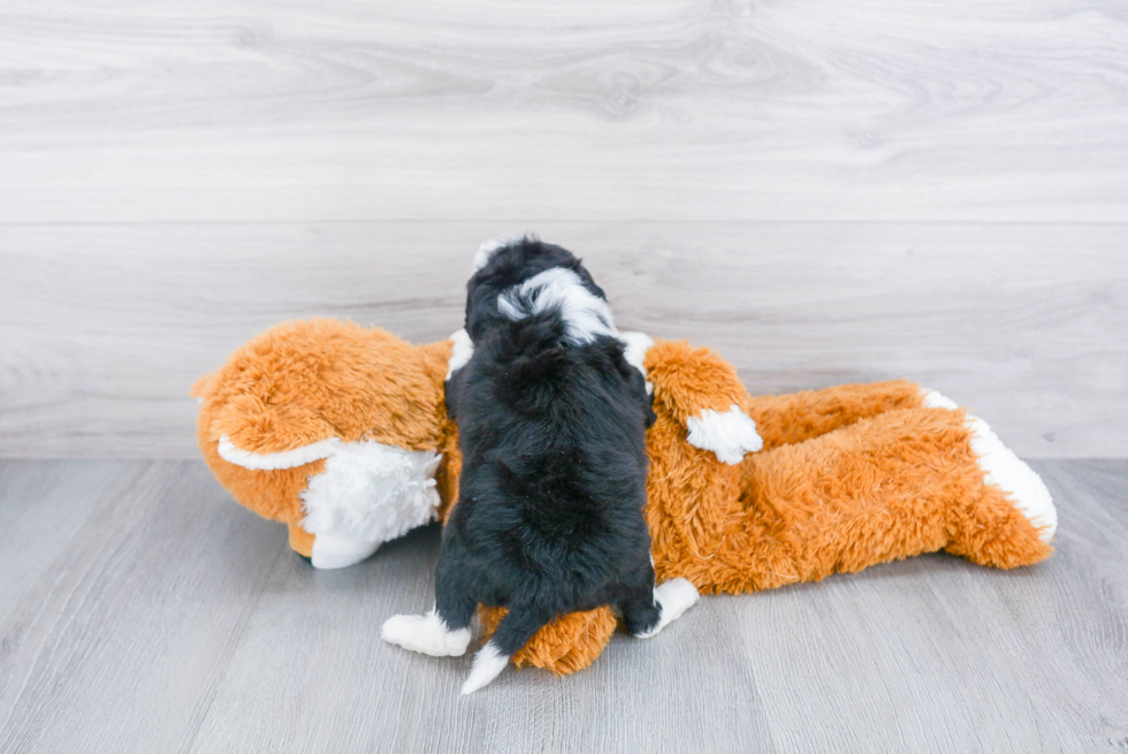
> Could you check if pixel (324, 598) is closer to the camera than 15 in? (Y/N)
N.
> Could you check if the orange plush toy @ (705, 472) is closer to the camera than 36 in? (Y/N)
Y.
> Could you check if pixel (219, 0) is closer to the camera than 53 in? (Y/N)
Y.
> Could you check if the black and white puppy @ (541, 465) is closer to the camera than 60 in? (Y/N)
Y.
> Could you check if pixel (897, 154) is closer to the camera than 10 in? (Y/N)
N.
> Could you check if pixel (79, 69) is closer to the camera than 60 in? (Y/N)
Y.
